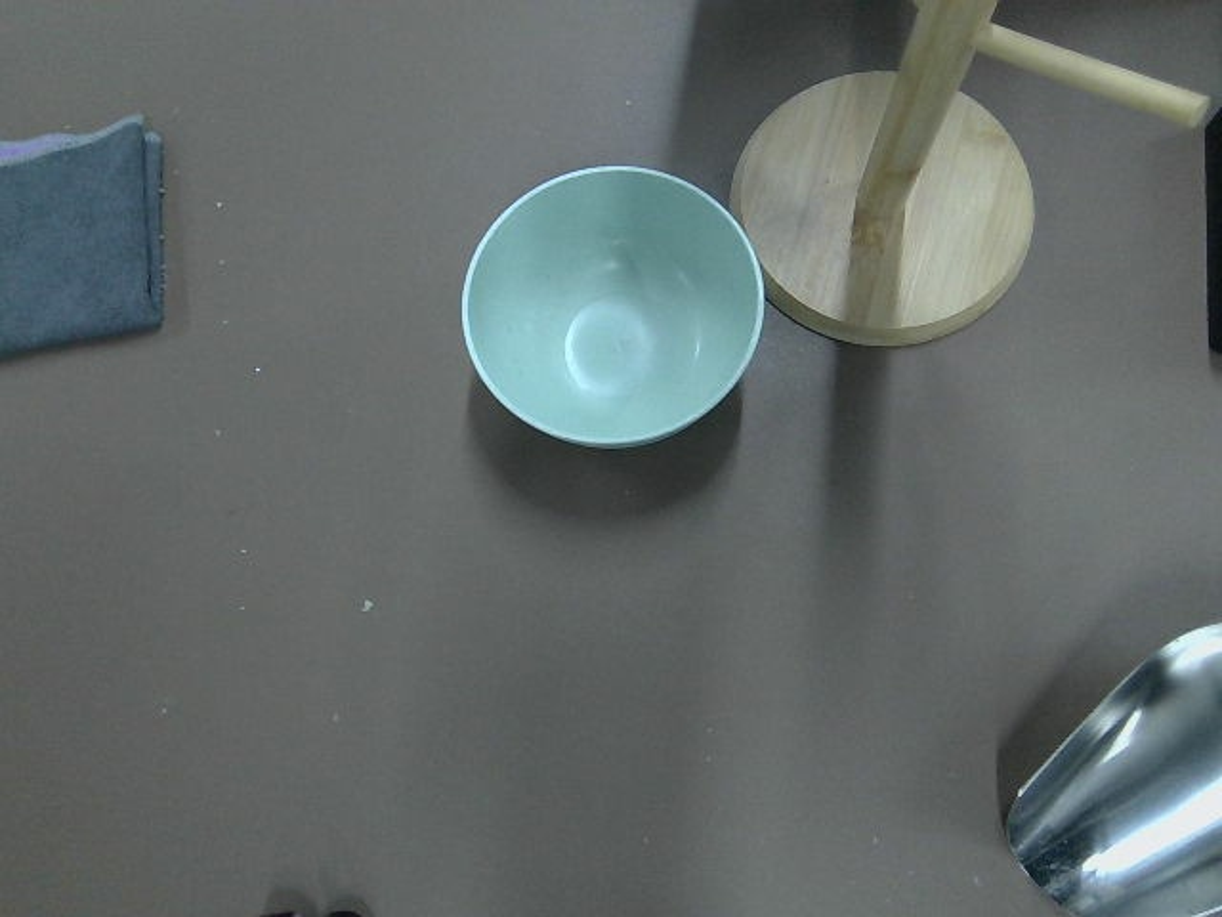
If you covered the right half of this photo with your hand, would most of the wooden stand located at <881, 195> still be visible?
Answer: no
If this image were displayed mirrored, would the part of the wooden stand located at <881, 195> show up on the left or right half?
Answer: left
